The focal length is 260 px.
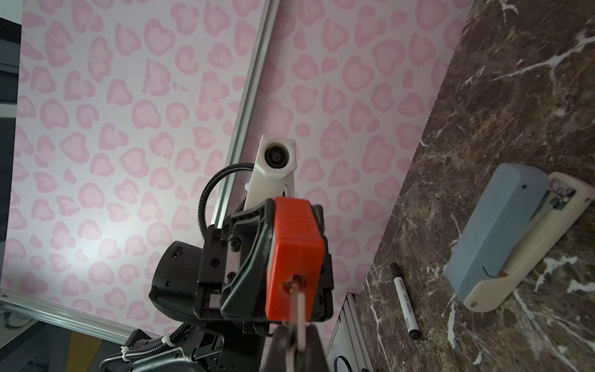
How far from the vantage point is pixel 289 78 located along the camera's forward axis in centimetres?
62.6

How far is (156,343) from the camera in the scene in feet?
1.151

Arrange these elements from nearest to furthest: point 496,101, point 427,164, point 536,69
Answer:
point 536,69 < point 496,101 < point 427,164

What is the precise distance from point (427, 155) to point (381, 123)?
0.500 ft

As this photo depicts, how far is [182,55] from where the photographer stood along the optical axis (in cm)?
61.7

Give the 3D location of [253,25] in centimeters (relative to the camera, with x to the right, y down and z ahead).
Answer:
(-10.0, -33.8, 60.1)

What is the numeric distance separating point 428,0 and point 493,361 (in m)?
0.640

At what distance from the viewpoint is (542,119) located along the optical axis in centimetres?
30.4

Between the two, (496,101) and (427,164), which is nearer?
(496,101)

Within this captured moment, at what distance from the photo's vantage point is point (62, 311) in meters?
0.719

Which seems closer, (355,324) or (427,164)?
(427,164)

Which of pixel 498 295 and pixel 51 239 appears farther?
pixel 51 239

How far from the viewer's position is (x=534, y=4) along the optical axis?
369mm

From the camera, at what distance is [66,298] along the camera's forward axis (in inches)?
28.61

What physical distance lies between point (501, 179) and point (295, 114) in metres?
0.465

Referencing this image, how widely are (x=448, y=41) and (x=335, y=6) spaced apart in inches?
10.49

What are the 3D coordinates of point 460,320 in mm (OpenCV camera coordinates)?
(203, 157, 331)

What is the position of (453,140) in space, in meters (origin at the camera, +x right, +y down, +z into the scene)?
(0.267, -0.073, 0.460)

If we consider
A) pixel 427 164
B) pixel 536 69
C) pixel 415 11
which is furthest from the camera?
pixel 415 11

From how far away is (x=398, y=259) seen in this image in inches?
20.61

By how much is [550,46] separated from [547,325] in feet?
0.972

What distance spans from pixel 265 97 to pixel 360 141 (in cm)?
25.1

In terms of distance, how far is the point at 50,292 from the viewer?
723mm
